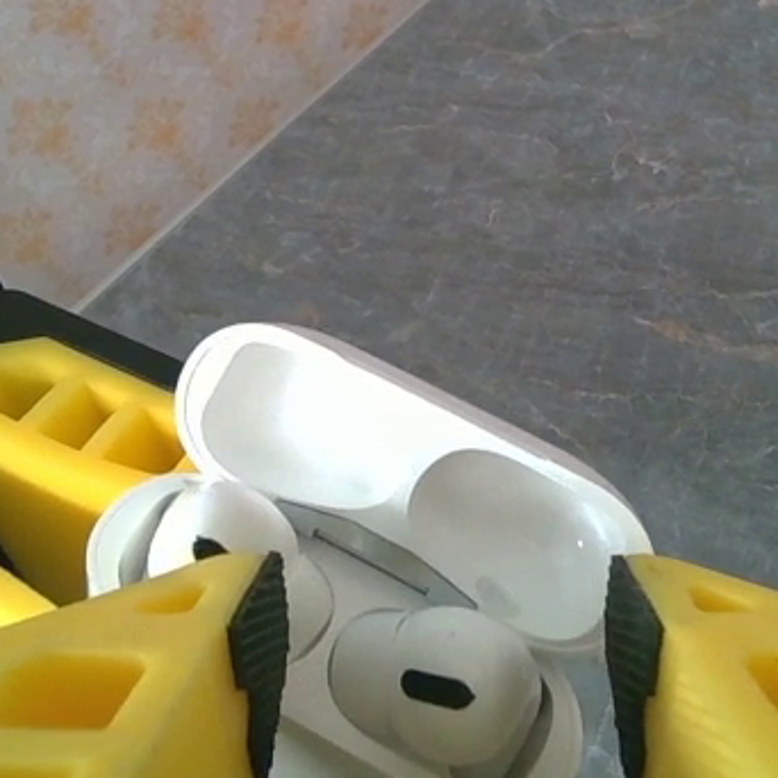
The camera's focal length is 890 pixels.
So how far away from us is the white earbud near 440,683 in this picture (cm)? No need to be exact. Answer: About 9 centimeters
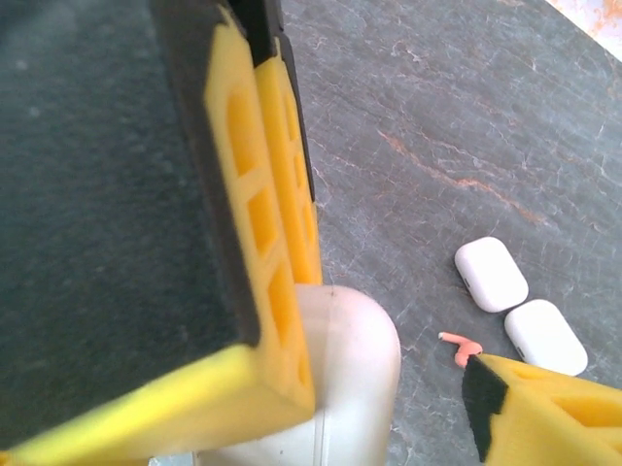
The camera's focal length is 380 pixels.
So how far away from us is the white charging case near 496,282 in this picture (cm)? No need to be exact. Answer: About 30 centimeters
